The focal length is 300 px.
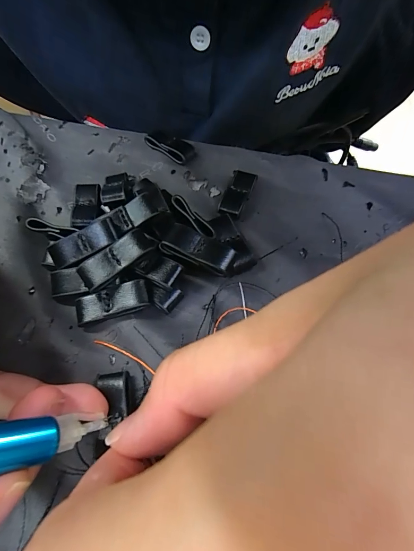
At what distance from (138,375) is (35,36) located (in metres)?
0.209

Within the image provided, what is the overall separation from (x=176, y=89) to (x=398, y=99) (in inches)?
6.28

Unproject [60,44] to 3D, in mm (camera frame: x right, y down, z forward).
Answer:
(-90, -141, 181)

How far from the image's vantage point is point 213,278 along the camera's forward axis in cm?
12.3

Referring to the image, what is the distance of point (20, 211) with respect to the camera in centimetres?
13.3

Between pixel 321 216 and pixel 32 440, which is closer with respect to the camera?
pixel 32 440

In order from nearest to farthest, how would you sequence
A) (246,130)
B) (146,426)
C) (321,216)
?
(146,426) → (321,216) → (246,130)

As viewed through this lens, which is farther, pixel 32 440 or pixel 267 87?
pixel 267 87

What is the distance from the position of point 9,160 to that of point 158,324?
0.116m

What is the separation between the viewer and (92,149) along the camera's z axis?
160 mm

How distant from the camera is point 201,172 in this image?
15.2 centimetres

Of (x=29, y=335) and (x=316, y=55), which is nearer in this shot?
(x=29, y=335)

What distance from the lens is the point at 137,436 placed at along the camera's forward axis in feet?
0.210

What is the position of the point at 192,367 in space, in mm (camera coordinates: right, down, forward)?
(-3, 19, 62)

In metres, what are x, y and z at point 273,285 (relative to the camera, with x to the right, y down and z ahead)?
(0.027, 0.004, 0.121)

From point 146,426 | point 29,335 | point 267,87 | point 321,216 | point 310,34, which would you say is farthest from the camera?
point 267,87

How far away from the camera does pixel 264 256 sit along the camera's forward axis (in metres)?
0.126

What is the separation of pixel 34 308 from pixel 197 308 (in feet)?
0.201

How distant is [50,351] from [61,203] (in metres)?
0.071

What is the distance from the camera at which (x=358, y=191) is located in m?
0.141

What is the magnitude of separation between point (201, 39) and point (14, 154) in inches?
5.10

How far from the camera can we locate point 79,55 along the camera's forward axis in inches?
7.35

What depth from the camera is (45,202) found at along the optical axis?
0.466 feet
